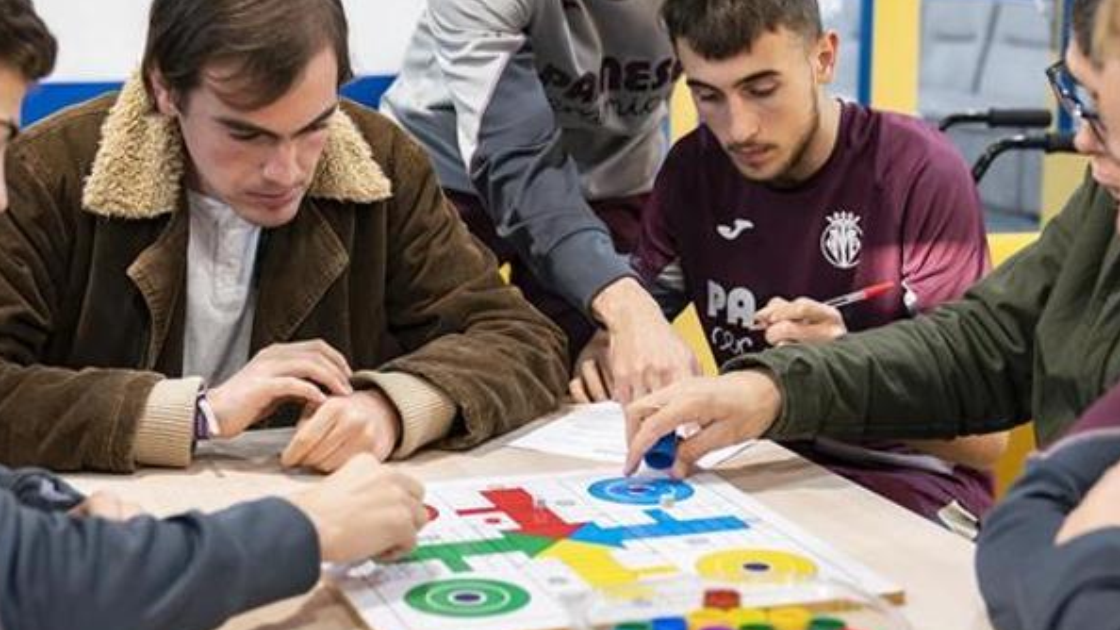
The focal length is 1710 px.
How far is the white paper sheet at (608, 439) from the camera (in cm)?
189.1
